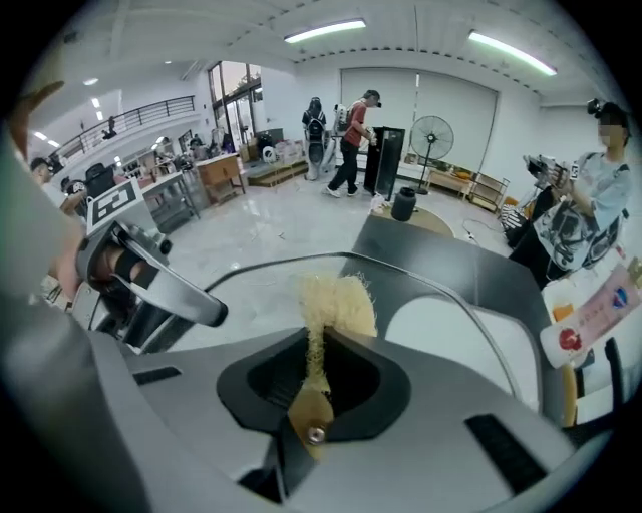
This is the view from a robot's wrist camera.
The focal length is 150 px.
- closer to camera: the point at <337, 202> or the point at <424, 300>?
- The point at <424, 300>
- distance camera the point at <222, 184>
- 2.42 m
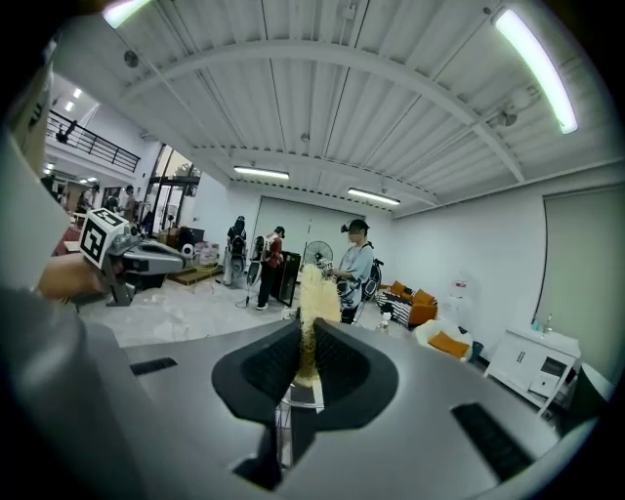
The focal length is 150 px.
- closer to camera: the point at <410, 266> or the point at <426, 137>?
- The point at <426, 137>
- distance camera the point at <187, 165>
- 4.57 m
